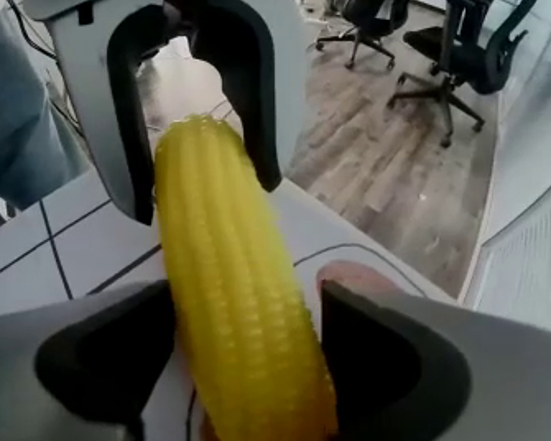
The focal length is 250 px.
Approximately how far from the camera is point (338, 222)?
15.0cm

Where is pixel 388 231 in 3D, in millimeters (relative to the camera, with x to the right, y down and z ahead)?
(432, 51, 934)

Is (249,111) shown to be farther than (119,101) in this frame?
Yes

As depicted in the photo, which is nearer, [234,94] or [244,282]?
[244,282]

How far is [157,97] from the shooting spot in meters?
1.27

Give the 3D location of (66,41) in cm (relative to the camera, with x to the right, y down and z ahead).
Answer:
(-9.6, -7.8, 7.0)

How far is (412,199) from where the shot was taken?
1006 mm

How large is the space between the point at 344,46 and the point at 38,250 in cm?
219.1

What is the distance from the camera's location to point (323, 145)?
1118 millimetres

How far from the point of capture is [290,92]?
0.12 metres

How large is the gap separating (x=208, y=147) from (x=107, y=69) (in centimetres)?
6.0

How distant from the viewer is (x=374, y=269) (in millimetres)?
134

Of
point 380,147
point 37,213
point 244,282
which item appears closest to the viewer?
point 244,282

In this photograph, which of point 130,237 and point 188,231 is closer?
point 188,231

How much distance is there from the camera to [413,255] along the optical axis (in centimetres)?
89.3

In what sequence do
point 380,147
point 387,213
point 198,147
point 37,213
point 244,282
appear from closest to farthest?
point 244,282, point 198,147, point 37,213, point 387,213, point 380,147

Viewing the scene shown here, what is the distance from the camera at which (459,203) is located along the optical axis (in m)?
1.02

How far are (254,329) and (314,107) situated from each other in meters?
1.35

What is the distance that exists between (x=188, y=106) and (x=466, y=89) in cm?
200.6

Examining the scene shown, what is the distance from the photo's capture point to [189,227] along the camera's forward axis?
0.09m

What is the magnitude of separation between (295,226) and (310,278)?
32mm

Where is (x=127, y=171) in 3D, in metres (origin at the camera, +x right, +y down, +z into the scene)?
(-0.068, -0.020, 0.100)

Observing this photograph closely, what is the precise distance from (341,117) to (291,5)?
49.13 inches
